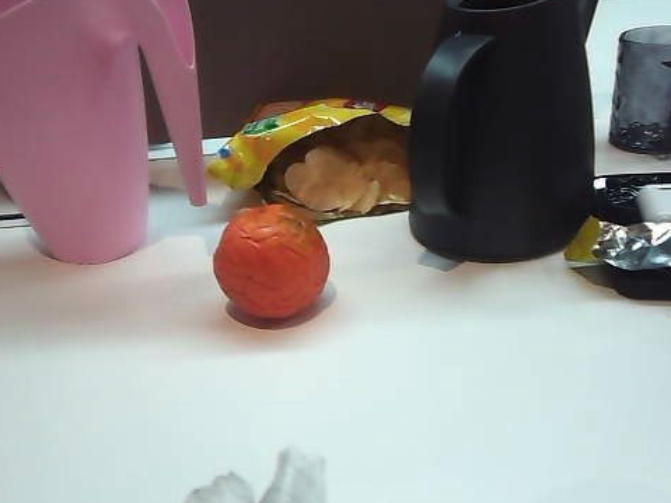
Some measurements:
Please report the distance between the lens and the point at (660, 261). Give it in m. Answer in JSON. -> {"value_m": 0.404}
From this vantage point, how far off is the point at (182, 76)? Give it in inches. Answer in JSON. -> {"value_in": 16.4}
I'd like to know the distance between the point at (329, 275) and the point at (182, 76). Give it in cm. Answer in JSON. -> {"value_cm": 16.9}
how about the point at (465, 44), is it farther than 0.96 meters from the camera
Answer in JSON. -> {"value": false}
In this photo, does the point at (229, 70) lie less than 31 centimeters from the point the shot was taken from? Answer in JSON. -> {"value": false}
